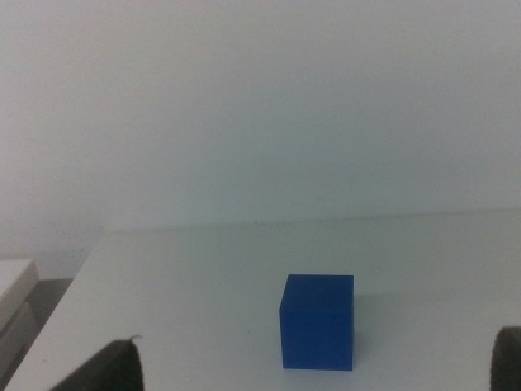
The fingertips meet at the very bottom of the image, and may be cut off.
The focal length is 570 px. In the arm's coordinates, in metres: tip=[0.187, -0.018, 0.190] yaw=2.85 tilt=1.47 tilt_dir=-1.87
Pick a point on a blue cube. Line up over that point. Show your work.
Blue cube: at (317, 323)
Going straight down, the gripper lands: below the image
Gap right in the image ≈ 0.010 m
Gap up in the image ≈ 0.233 m
Image right, in the arm's axes = (cos(yaw), sin(yaw)) = (cos(2.85), sin(2.85)) = (-0.958, 0.287)
Image up, in the arm's axes = (-sin(yaw), cos(yaw)) = (-0.287, -0.958)
Move = gap right · image right + gap up · image up = 0.010 · (-0.958, 0.287) + 0.233 · (-0.287, -0.958) = (-0.076, -0.220) m
Target = tip + move = (0.187, -0.018) + (-0.076, -0.220) = (0.111, -0.238) m
Distance to move = √((-0.076)² + (-0.220)²) = 0.233 m
Lined up before moving (within 0.02 m)? 0.233 ≥ 0.02, so no
